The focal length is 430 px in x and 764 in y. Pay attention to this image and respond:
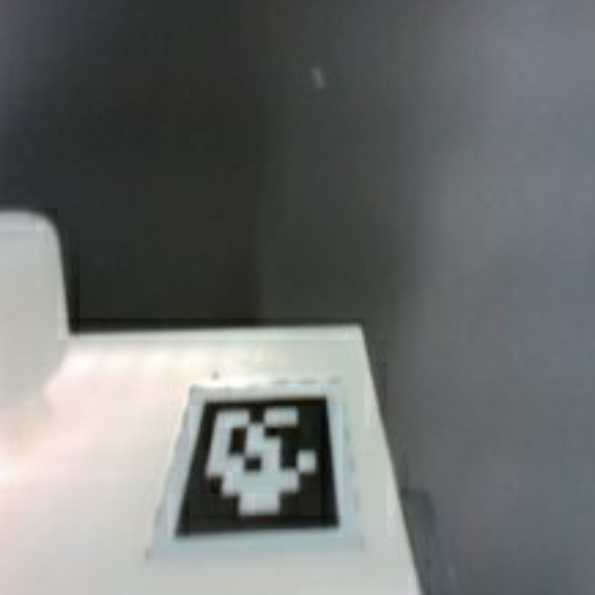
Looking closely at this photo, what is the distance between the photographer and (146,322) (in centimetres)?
11.4

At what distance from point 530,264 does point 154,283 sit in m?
0.10

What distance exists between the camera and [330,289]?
11.7 centimetres

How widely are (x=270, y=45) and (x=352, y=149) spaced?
0.082 ft

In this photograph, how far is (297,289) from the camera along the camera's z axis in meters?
0.12

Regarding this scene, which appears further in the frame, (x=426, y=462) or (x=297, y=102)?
(x=426, y=462)

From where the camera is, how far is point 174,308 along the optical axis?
114 mm

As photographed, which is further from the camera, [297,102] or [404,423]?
[404,423]

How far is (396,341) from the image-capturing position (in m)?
0.12

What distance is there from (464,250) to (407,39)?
36 mm

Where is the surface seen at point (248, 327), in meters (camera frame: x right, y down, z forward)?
(-0.013, 0.005, 0.117)

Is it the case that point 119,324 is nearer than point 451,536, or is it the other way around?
point 119,324

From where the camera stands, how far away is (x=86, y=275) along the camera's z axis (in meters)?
0.11

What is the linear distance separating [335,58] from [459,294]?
0.165ft

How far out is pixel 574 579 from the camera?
0.470 feet

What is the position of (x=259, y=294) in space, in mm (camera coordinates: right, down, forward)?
(-10, 0, 115)

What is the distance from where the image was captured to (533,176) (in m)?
0.12
